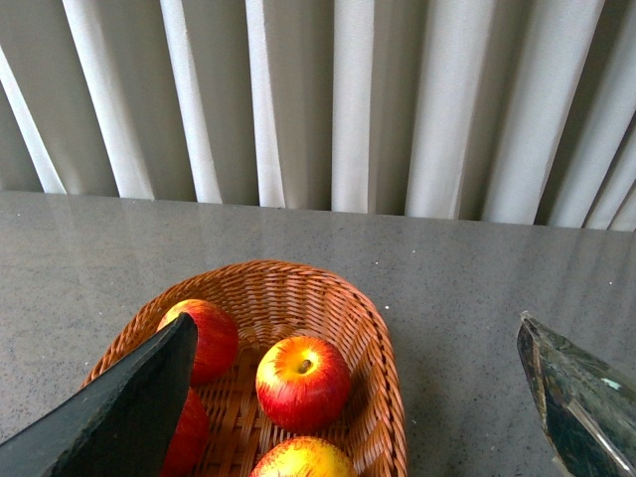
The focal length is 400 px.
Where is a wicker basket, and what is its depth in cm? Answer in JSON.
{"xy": [276, 300], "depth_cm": 43.5}
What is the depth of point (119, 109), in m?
0.641
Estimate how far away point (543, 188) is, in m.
0.622
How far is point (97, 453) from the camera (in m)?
0.063
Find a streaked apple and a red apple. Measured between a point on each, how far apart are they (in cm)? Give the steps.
Streaked apple: pixel (303, 456), depth ≈ 22.8 cm
Red apple: pixel (303, 380), depth ≈ 28.7 cm
Difference in the image plane ≈ 2.5 cm
Depth difference = 28.7 - 22.8 = 5.9 cm
Straight-line distance = √(difference in the image plane² + depth difference²) = √(2.5² + 5.9²) = 6.4 cm
